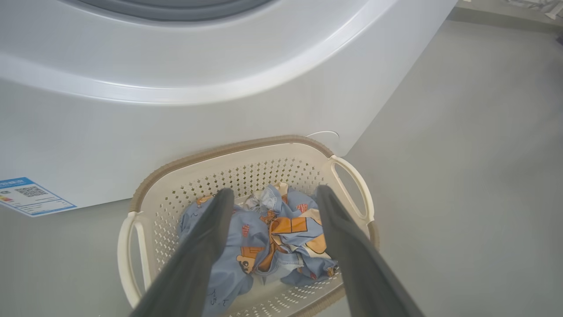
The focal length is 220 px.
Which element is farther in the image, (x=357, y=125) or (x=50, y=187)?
(x=357, y=125)

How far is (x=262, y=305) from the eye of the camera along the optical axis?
30.9 cm

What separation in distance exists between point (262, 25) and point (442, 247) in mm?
513

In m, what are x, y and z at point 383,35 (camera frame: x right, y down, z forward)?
(0.114, -0.151, 0.241)

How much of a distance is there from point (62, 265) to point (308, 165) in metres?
0.42

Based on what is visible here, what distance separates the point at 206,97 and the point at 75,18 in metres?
0.12

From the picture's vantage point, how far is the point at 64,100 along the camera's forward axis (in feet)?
0.62

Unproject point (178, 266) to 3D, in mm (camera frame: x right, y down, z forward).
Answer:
(-31, 29, 64)

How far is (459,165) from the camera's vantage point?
574 millimetres

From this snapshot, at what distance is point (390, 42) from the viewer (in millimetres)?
251

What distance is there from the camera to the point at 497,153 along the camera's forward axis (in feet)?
2.06

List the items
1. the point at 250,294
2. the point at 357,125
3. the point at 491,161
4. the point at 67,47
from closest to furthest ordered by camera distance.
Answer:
the point at 67,47, the point at 250,294, the point at 357,125, the point at 491,161

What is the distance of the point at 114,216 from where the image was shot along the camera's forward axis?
0.37 m

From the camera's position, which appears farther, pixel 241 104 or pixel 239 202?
pixel 239 202

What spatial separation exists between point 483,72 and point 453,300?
3.309ft

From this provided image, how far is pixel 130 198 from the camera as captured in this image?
36.0 centimetres

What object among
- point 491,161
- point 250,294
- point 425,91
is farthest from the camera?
point 425,91

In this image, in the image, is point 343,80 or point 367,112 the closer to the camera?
point 343,80

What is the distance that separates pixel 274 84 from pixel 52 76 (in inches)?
8.14

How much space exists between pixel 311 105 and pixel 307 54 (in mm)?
73

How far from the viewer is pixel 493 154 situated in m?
0.62

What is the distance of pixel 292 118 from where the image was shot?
314mm

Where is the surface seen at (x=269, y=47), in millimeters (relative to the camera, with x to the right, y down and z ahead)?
(-14, -130, 230)
